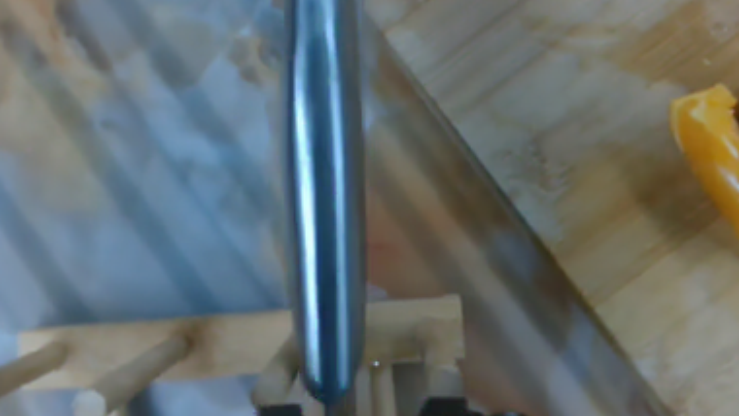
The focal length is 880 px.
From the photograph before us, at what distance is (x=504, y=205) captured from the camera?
1.019ft

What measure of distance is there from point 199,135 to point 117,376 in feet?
0.291

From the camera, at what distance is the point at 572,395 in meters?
0.316

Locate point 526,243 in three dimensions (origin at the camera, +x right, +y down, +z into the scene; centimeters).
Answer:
(5.6, 1.3, 31.6)

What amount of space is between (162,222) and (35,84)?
68 millimetres

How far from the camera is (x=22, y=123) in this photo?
1.046 ft

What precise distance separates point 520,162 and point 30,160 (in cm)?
17.6

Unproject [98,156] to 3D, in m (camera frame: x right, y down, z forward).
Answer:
(-0.098, -0.019, 0.318)

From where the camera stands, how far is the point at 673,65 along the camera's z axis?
30.0 centimetres

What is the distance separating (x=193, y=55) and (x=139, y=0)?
2.8 centimetres

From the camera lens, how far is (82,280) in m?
0.318

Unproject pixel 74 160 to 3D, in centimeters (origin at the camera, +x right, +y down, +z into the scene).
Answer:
(-10.7, -1.7, 31.8)

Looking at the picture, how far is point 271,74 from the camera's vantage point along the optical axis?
1.042 ft

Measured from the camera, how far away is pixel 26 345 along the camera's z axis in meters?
0.310

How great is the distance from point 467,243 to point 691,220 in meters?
0.077

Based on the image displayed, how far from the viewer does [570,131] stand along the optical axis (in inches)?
11.84

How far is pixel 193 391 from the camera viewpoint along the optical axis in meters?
0.318

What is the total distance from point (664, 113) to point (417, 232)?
0.095 m
